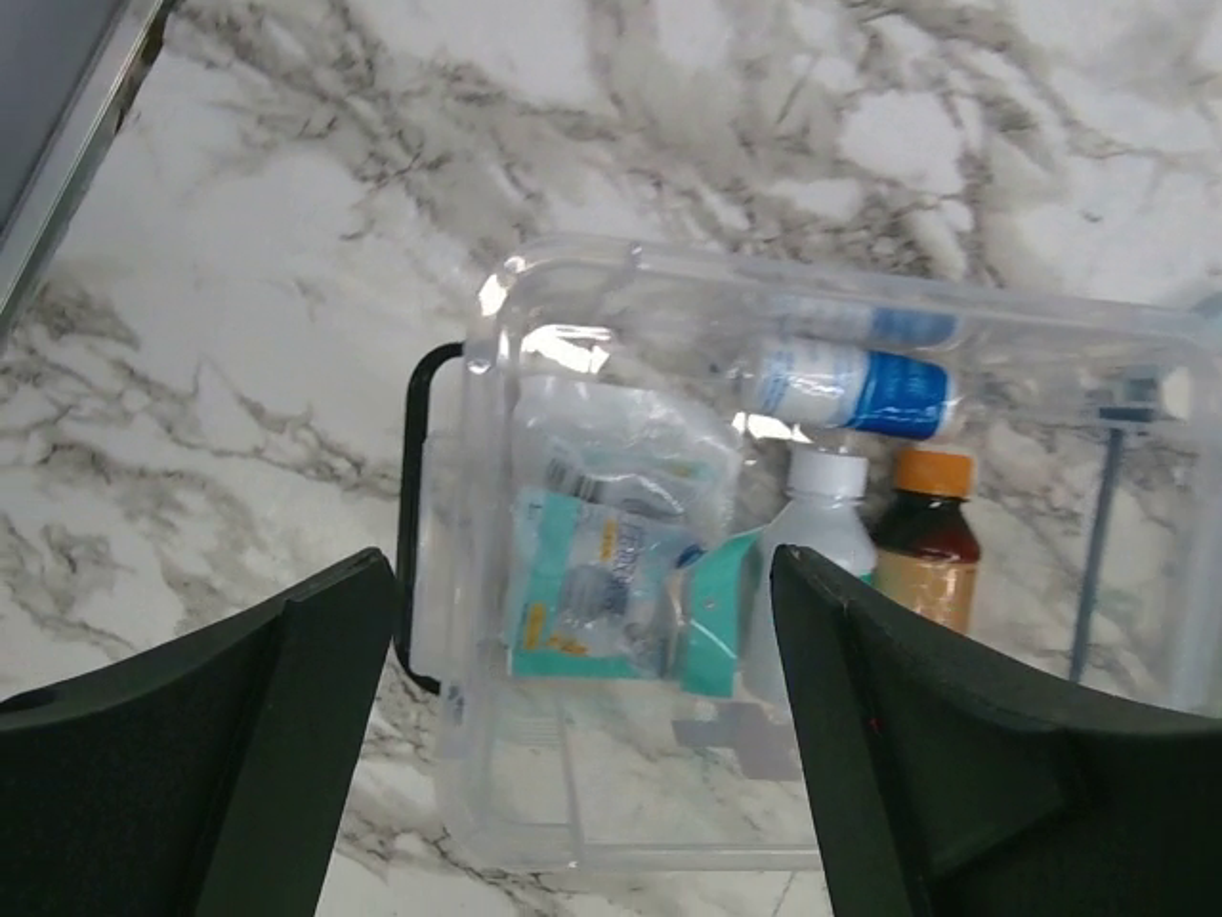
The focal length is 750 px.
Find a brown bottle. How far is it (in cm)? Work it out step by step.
Location: (927, 545)
Edge pixels: (876, 528), (977, 546)
Size in the image = sqrt((977 - 876)^2 + (546 - 528)^2) = 103 px
Actual size ≈ 3.8 cm
Depth = focal length * actual size / size in the image = 750 * 3.8 / 103 = 27.7 cm
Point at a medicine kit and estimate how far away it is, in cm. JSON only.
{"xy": [676, 415], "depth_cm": 30.3}
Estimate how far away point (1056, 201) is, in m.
0.321
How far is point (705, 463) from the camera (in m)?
0.302
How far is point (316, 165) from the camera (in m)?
0.283
